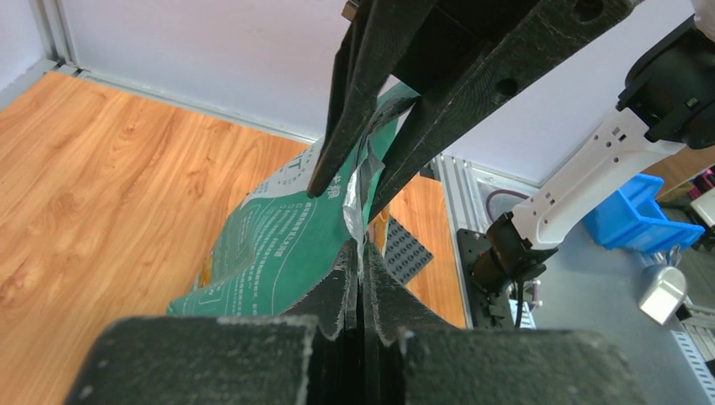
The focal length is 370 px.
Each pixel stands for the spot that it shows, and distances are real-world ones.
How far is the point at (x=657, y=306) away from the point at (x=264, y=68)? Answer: The distance separating the point at (x=657, y=306) and the point at (x=264, y=68) is roughly 89.4 cm.
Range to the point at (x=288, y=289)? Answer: The distance from the camera to the point at (x=288, y=289) comes out to 16.7 cm.
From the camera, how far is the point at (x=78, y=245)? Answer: In camera coordinates, the point at (x=78, y=245) has a depth of 42.7 cm.
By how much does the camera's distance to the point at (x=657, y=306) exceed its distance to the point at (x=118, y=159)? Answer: How much farther the point at (x=657, y=306) is than the point at (x=118, y=159) from the camera: 20.0 cm.
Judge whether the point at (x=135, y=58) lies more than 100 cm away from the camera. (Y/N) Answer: N
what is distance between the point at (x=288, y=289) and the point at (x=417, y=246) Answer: As the crow flies, the point at (x=288, y=289) to the point at (x=417, y=246) is 45.1 cm.
